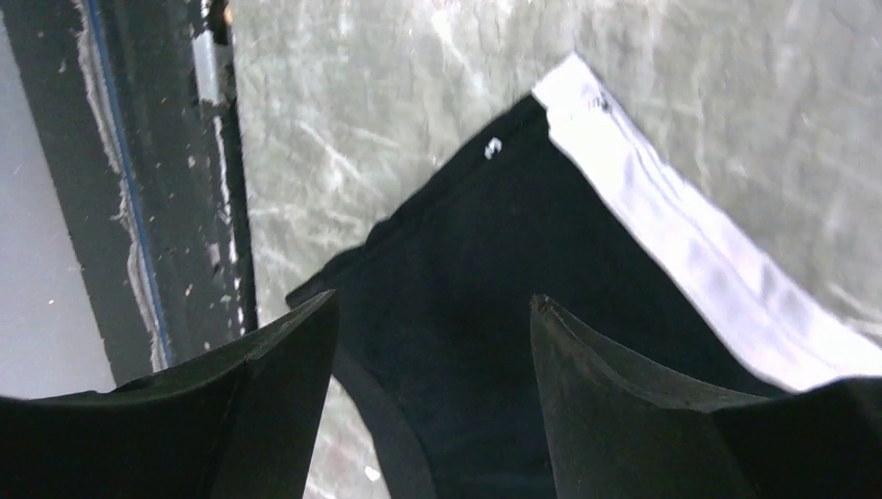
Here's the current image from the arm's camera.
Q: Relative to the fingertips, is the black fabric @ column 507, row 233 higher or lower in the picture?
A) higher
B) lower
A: A) higher
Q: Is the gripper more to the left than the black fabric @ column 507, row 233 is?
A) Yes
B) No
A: A) Yes
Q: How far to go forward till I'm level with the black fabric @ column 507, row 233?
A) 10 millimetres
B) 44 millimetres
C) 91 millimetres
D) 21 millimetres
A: B) 44 millimetres
